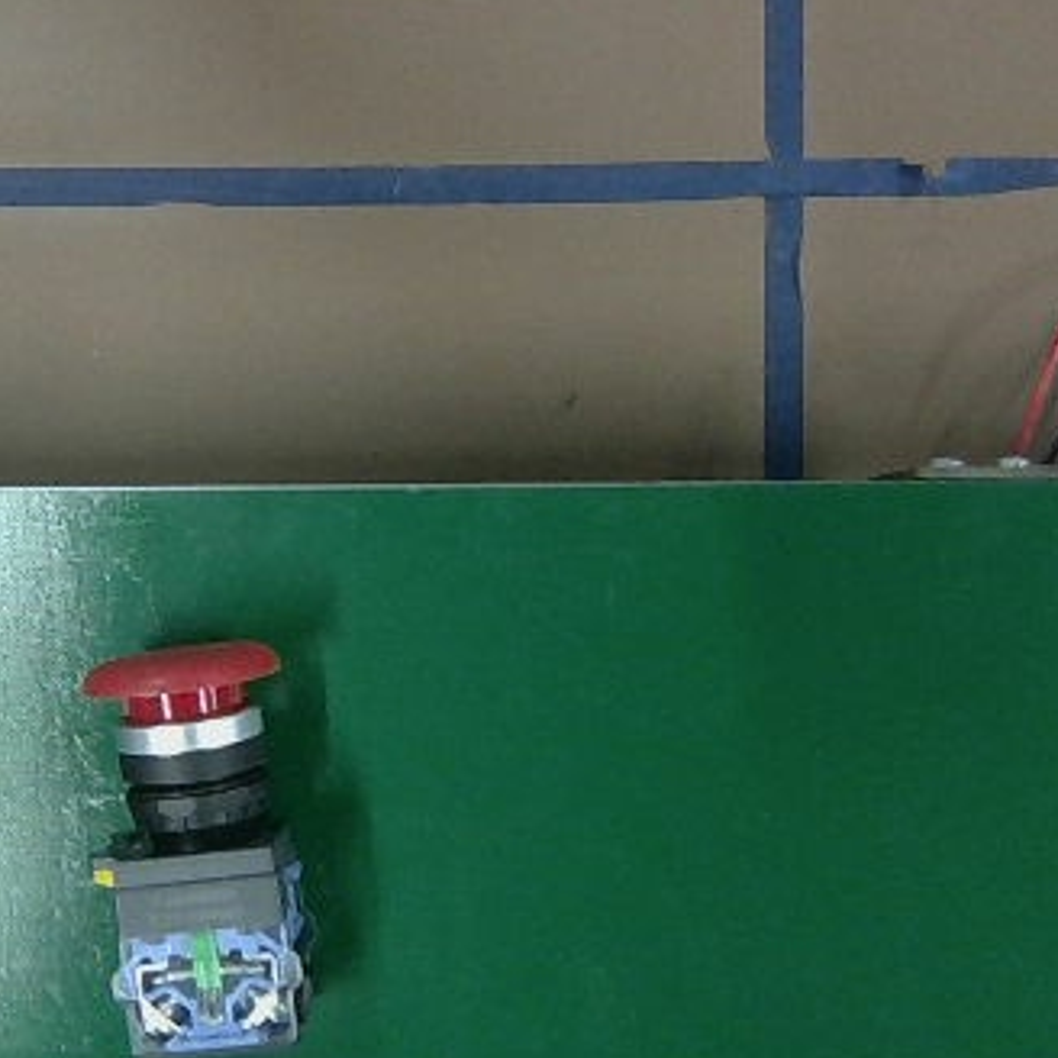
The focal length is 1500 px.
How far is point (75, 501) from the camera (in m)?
0.318
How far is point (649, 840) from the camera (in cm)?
31.7
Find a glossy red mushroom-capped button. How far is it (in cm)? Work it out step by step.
Pixel: (172, 685)
Opposite edges: (88, 694), (274, 673)
Span in the image = √((274 - 88)² + (694 - 673)²) = 187 px
Real span ≈ 3.7 cm
Distance = focal length · real span / span in the image = 1500 · 3.7 / 187 = 29.7 cm
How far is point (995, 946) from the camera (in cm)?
31.6
